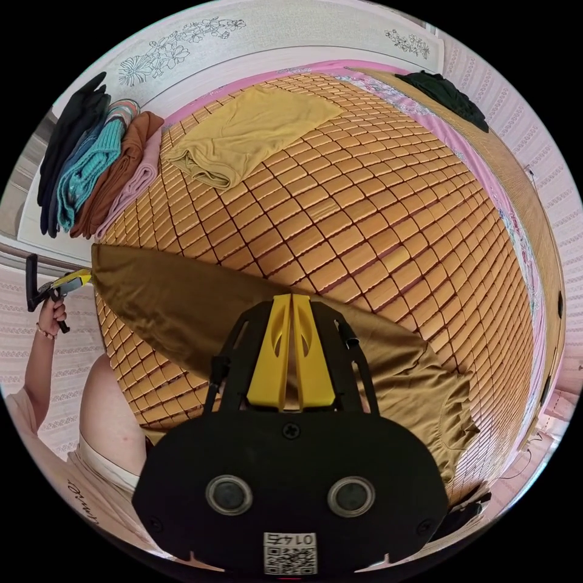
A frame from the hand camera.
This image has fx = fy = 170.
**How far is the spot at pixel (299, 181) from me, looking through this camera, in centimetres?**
Depth: 18.9cm.

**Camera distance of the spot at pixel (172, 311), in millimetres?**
Roughly 186mm from the viewpoint.

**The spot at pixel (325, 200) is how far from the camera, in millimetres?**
About 184mm from the camera.

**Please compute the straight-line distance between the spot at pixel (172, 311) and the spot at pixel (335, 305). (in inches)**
I'd say 7.8in.

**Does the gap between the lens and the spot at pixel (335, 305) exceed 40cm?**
no

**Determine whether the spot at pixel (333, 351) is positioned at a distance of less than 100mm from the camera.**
yes

